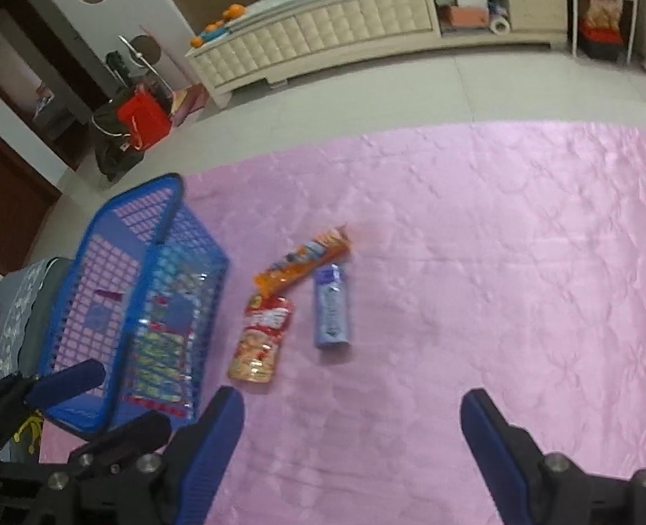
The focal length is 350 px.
Question: The red pouch at (261, 337) is less than 0.7 metres from camera, true? Reply YES or NO.
Answer: YES

Question: Which of the spot at pixel (356, 210) or the blue-purple pack at (331, 305) is the shorter distance from the camera?
Answer: the blue-purple pack at (331, 305)

Question: How far back from the lens is the blue plastic basket at (144, 219)?
Answer: approximately 0.381 metres

Question: At what distance from the camera does the spot at pixel (82, 213) appear?
Answer: approximately 1.787 metres

Question: Between the spot at pixel (471, 60) and the orange pack at (305, 257), which is further from where the shot was taken?
Answer: the spot at pixel (471, 60)

Question: From the camera's point of view, is the spot at pixel (149, 145) or the spot at pixel (278, 97) farther away?
Answer: the spot at pixel (149, 145)

Question: Estimate how far from the lens the spot at pixel (253, 293) is.
Answer: approximately 0.371 metres

Question: Range to the spot at pixel (412, 217)?
Answer: approximately 0.349 metres

